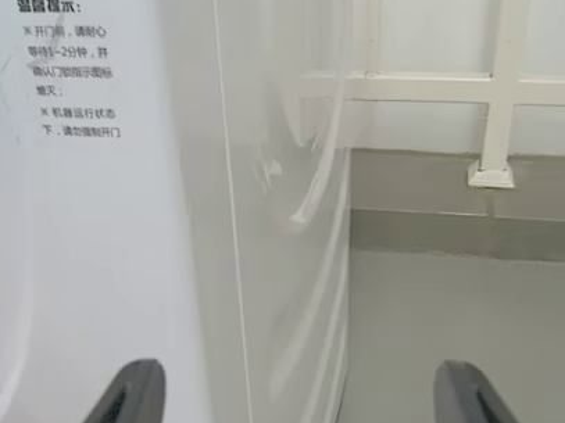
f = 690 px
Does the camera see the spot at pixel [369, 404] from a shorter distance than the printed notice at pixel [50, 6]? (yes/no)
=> No.
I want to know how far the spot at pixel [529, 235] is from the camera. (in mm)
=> Around 978 millimeters.
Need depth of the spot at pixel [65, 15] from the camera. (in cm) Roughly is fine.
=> Around 22 centimeters.
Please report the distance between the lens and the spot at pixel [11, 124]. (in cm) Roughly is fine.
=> Around 24 centimeters.
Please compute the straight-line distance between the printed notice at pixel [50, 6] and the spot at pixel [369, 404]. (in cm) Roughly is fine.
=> Around 60 centimeters.
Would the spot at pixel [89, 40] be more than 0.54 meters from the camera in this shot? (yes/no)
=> No.
